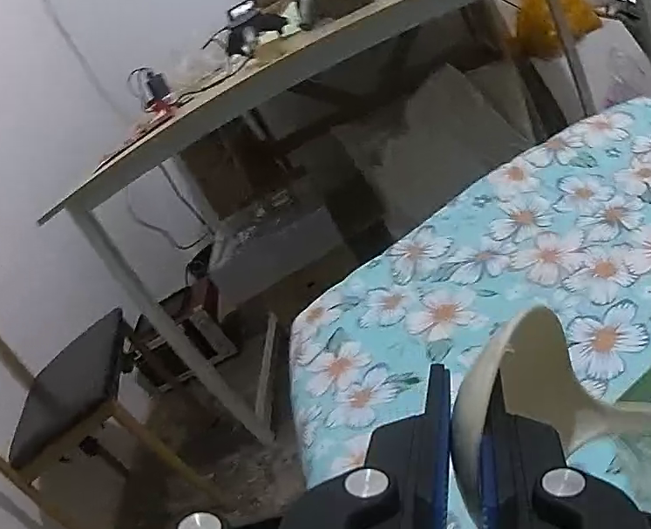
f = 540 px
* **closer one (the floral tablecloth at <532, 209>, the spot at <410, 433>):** the spot at <410, 433>
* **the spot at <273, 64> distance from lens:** 0.807 m
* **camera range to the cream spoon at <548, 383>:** 0.128 m
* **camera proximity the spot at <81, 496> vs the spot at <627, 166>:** the spot at <627, 166>
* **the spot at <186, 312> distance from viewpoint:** 1.663 m
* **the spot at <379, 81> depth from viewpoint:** 1.787 m
